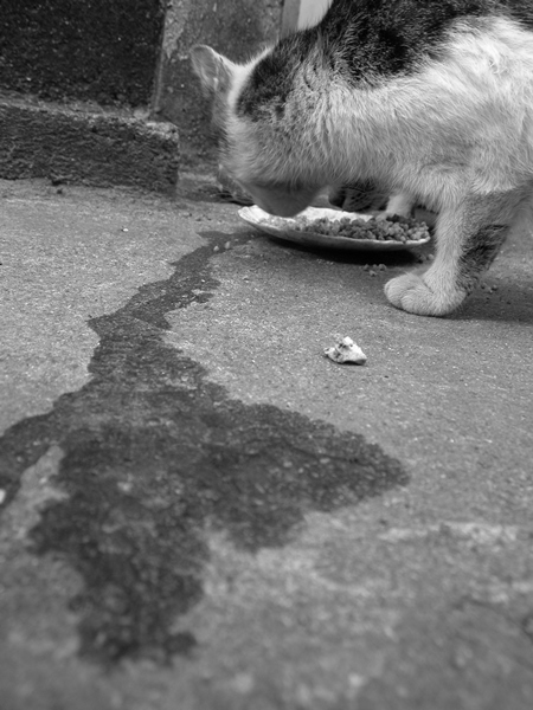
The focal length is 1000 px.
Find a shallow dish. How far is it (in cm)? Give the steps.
Position in the image: (315, 238)
Opposite edges: (239, 214), (426, 243)
Span in pixels = √((426 − 239)² + (243 − 214)²) = 189 px
Physical span ≈ 17.0 cm
Distance from the camera = focal length × physical span / span in pixels = 1000 × 17.0 / 189 = 89.9 cm
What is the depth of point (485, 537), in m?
0.518
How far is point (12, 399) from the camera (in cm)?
57.2
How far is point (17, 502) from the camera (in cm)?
50.8
